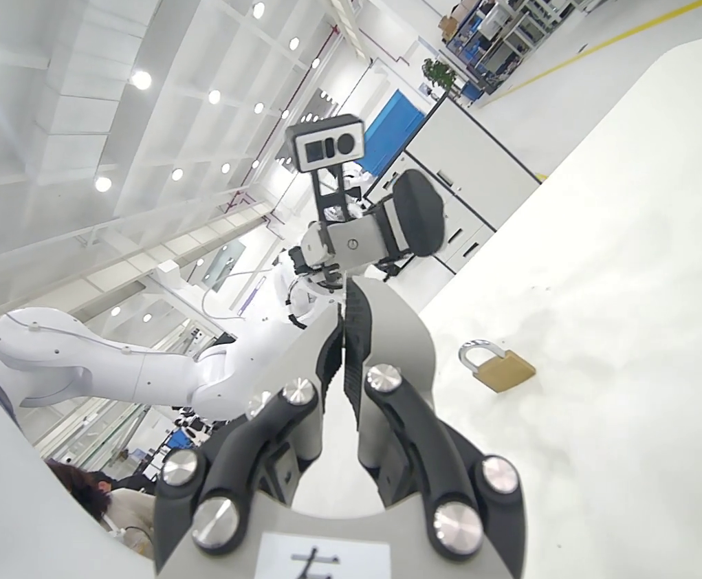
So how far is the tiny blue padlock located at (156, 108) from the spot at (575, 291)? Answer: This photo doesn't show any tiny blue padlock.
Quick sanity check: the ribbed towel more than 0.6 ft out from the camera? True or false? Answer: I can't tell, because I don't see any ribbed towel.
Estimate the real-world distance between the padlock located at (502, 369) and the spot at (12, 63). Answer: My estimate is 12.1 ft.
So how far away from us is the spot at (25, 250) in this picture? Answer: 10.2 ft from the camera.
